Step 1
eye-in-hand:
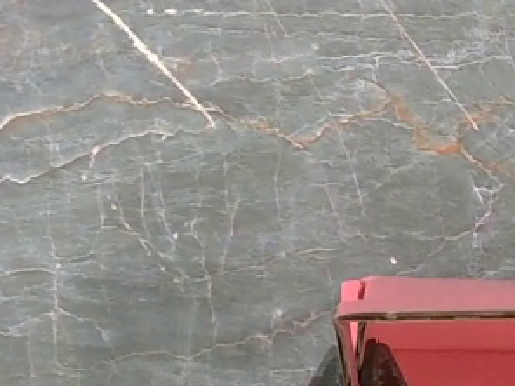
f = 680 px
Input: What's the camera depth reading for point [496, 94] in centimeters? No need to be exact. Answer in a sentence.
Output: Looking through the camera, point [496, 94] is about 24cm away.
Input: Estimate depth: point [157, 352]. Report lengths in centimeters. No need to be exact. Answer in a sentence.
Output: From where the picture was taken, point [157, 352] is about 21cm away.
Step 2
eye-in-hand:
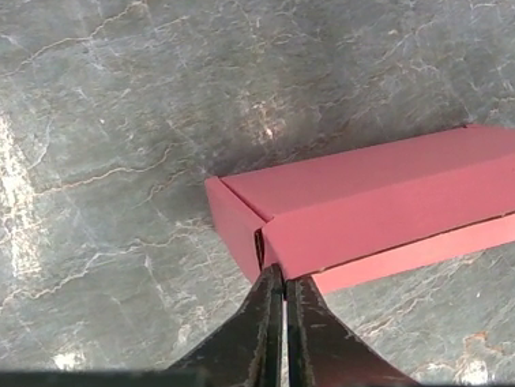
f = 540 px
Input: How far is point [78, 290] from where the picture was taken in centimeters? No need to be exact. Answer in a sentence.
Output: The distance between the lens and point [78, 290] is 22cm.
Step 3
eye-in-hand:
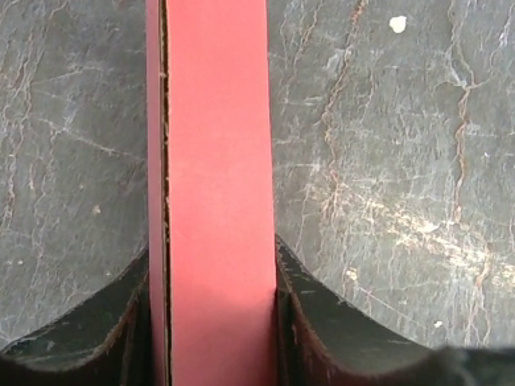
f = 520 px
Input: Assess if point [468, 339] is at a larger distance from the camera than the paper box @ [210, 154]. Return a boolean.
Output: true
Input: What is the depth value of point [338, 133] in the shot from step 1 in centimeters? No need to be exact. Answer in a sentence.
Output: The z-distance from the camera to point [338, 133] in the shot from step 1 is 23cm.
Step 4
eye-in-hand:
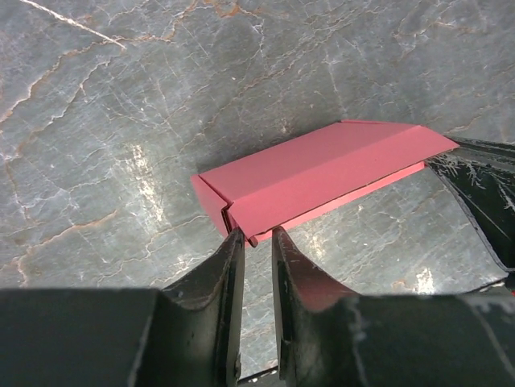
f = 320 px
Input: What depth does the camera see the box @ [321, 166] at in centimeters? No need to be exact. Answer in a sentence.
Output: The box @ [321, 166] has a depth from the camera of 17cm.
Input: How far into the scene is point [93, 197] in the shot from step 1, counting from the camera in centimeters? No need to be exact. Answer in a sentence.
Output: The range from the camera to point [93, 197] in the shot from step 1 is 23cm.
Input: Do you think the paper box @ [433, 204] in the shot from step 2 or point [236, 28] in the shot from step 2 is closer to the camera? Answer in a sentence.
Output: Comparing the paper box @ [433, 204] in the shot from step 2 and point [236, 28] in the shot from step 2, the smaller distance from the camera belongs to the paper box @ [433, 204] in the shot from step 2.
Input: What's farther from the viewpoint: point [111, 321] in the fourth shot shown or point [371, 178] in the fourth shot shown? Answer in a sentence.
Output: Looking at point [111, 321] in the fourth shot shown and point [371, 178] in the fourth shot shown, the one further back is point [371, 178] in the fourth shot shown.
